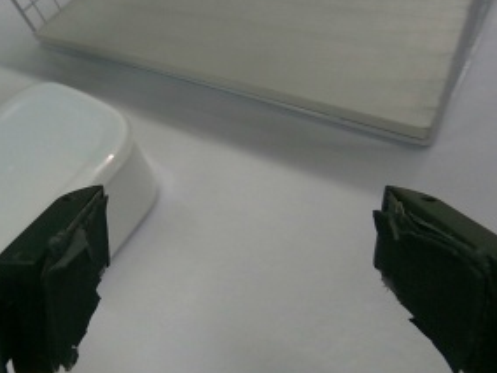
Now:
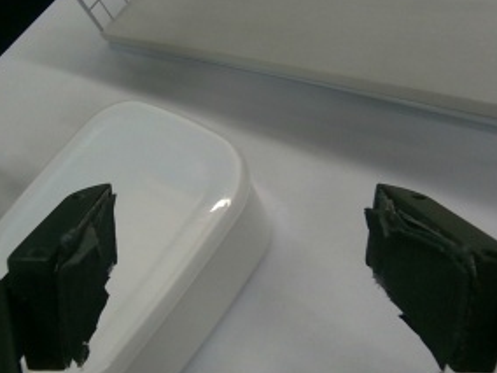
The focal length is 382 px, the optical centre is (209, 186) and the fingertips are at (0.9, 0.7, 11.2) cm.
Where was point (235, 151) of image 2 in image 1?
[122, 120]
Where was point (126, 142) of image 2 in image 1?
[39, 114]
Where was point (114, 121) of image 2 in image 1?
[32, 99]
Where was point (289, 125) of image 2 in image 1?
[182, 115]
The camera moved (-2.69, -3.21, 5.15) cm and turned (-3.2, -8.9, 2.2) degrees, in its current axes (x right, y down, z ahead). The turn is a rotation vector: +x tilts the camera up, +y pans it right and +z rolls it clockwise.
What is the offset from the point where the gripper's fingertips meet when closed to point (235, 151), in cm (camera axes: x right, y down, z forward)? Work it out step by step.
In image 1: (122, 120)
Lens distortion: small
Corrected for the turn = (122, 120) rotated by (3.2, 8.9, -2.2) degrees = (179, 102)
Disparity in x = 179 - 235 = -56 px
Pixels from centre = 179 - 209 = -30 px
Depth = (focal length * move right - pixels from centre * move ahead) / disparity = (382 * (-2.69) - (-30) * 5.15) / (-56) = (-1027.58 - (-154.5)) / (-56) = -873.08 / (-56) = 15.6 cm
Right of the camera = (x - centre x) * depth / focal length = (235 - 209) * 15.6 / 382 = 1.1 cm
Down from the camera = (y - centre y) * depth / focal length = (151 - 186) * 15.6 / 382 = -1.4 cm
From the fingertips = (right, down, depth) - fingertips = (1.1, -1.4, 15.6) - (0.9, 0.7, 11.2) = (0.2, -2.1, 4.4) cm
Would closing now pinch that exact spot? no
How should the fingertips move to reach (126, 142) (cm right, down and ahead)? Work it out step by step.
In image 1: (39, 114)
Lens distortion: small
Corrected for the turn = (39, 114) rotated by (3.2, 8.9, -2.2) degrees = (102, 101)
Disparity in y = 101 - 142 = -41 px
Pixels from centre = 101 - 186 = -85 px
Depth = (focal length * move down - pixels from centre * move ahead) / disparity = (382 * (-3.21) - (-85) * 5.15) / (-41) = (-1226.22 - (-437.75)) / (-41) = -788.47 / (-41) = 19.2 cm
Right of the camera = (x - centre x) * depth / focal length = (126 - 209) * 19.2 / 382 = -4.2 cm
Down from the camera = (y - centre y) * depth / focal length = (142 - 186) * 19.2 / 382 = -2.2 cm
From the fingertips = (right, down, depth) - fingertips = (-4.2, -2.2, 19.2) - (0.9, 0.7, 11.2) = (-5.1, -2.9, 8.0) cm
Would closing now pinch that exact spot? no
